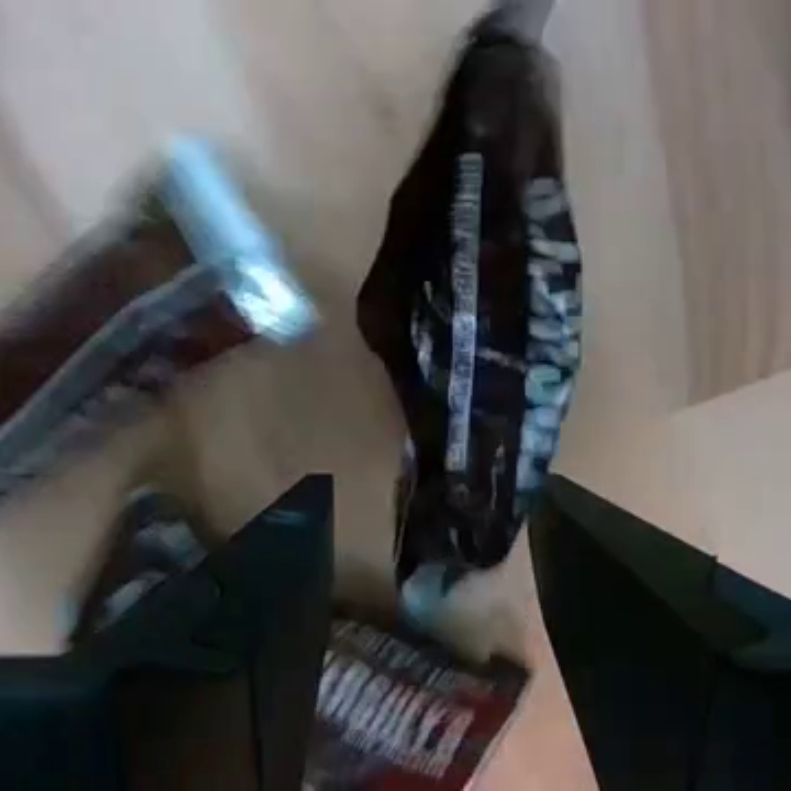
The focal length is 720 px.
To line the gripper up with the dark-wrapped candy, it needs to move 0.003m right.
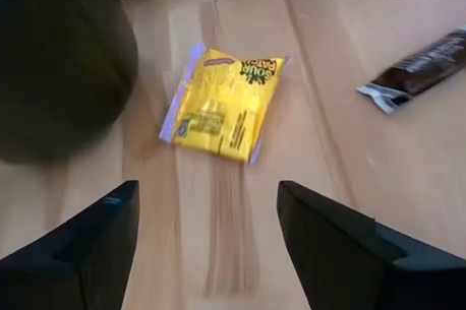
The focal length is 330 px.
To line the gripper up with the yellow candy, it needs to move 0.015m right.
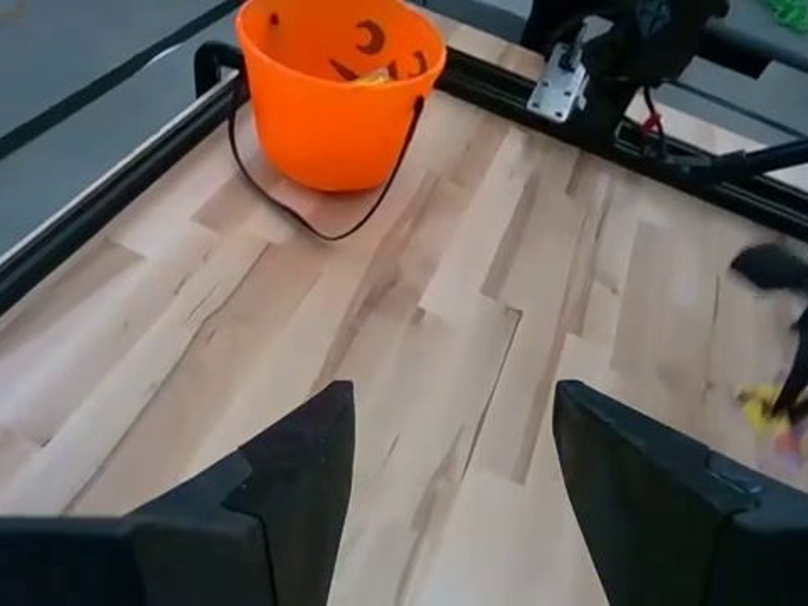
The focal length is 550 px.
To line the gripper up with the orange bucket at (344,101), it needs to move 0.062m left.
